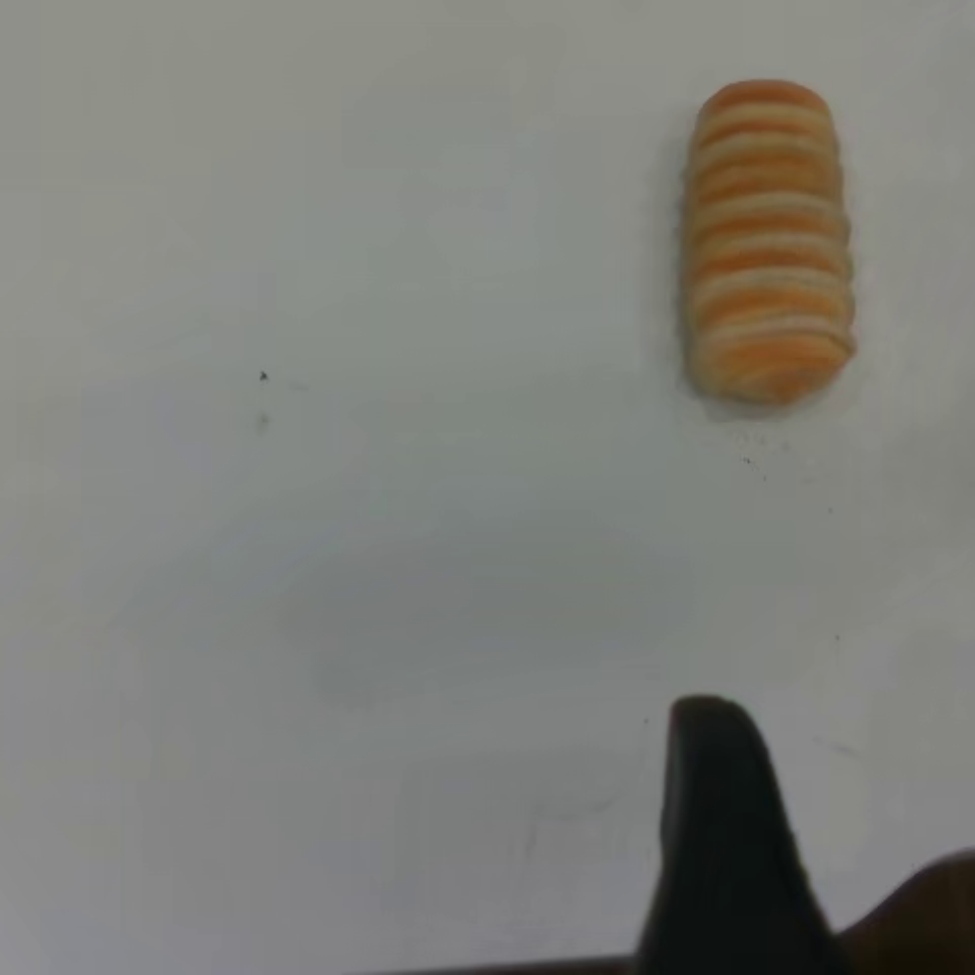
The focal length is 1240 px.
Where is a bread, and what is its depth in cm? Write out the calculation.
Location: (766, 228)
Edges: (768, 82), (768, 403)
Size in pixels = 403 - 82 = 321 px
True size ~ 12.9 cm
Depth = focal length * true size / size in pixels = 1240 * 12.9 / 321 = 49.8 cm
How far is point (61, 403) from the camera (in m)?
0.481
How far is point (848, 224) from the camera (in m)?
0.473
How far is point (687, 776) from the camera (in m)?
0.111
